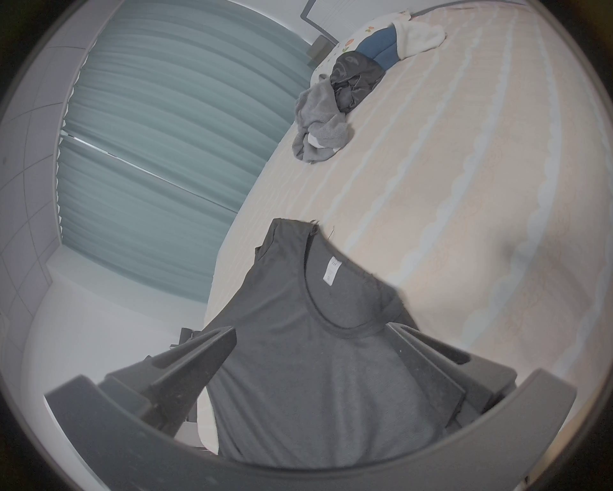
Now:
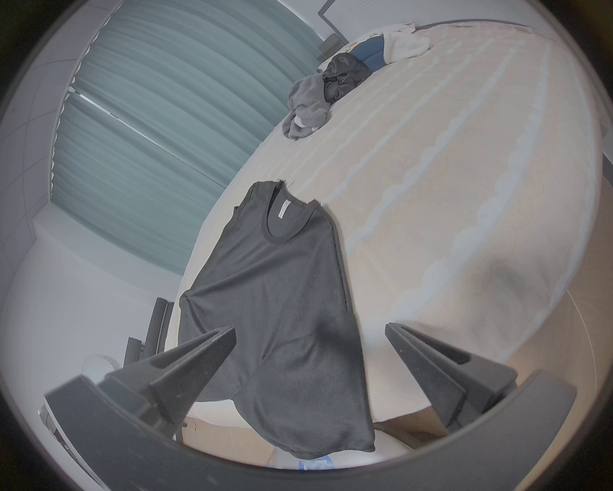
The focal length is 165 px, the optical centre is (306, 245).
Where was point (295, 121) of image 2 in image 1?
[309, 140]
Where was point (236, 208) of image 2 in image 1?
[257, 250]
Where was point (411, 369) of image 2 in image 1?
on the gripper
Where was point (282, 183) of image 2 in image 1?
[316, 228]
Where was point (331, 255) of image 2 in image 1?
hidden
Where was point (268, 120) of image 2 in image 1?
[270, 137]
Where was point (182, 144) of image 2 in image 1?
[186, 175]
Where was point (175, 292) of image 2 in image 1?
[200, 322]
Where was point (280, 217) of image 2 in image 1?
[327, 282]
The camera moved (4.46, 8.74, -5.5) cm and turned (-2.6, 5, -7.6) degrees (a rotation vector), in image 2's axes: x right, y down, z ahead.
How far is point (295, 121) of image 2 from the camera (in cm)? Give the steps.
In image 1: (309, 140)
Lens distortion: too large to triangulate
Estimated depth: about 40.8 cm
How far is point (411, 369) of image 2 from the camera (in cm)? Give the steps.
In image 1: it moves with the camera, so can't triangulate
Estimated depth: about 5.8 cm
